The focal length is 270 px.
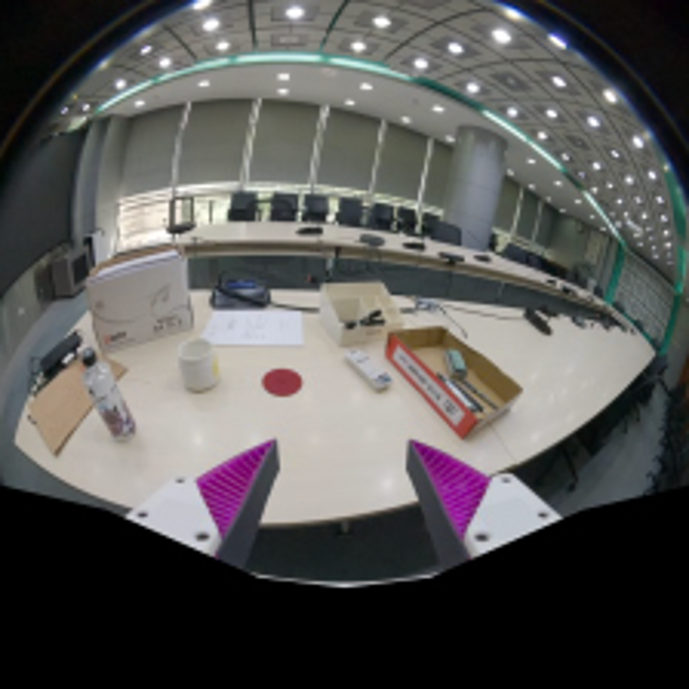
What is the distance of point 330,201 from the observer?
5.012 m

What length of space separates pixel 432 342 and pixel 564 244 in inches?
401.48

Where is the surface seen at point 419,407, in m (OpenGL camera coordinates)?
(0.168, -0.147, -0.587)

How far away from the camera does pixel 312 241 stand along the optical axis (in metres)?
1.916

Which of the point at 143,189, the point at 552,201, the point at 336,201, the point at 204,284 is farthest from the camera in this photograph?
the point at 552,201

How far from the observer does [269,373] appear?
0.606 m

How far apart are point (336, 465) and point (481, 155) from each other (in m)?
5.081

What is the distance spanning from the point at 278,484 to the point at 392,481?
19.2cm

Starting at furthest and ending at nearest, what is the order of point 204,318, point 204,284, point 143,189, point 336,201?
point 336,201 > point 143,189 > point 204,284 > point 204,318

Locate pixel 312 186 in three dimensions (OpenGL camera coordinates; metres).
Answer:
(-0.678, 3.132, -4.684)

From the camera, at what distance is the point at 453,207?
4138 millimetres

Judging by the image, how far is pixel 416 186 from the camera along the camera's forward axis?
5435 millimetres

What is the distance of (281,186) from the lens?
175.53 inches

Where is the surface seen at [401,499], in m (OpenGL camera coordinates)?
(0.092, -0.261, -0.385)

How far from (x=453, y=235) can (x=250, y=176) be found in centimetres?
377.0

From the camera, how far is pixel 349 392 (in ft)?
1.959

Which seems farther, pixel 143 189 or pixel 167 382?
pixel 143 189

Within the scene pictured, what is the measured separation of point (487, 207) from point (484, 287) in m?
2.028

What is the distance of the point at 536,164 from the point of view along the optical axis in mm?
3548

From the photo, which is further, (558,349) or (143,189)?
(143,189)

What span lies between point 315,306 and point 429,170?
6270mm

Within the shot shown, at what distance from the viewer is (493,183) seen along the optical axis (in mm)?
3554
